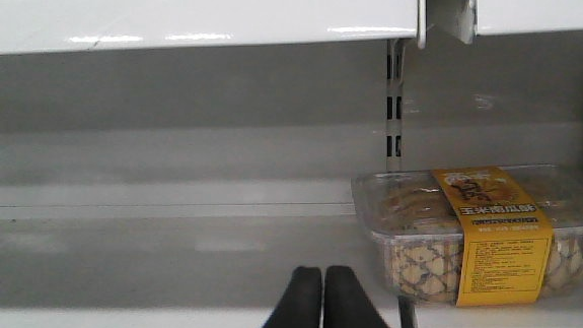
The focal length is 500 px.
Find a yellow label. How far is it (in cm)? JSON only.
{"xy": [508, 230], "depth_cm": 42.4}
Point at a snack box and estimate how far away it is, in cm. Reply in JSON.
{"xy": [404, 211], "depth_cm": 47.8}
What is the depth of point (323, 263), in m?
0.562
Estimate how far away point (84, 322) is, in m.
0.488
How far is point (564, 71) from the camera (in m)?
0.576
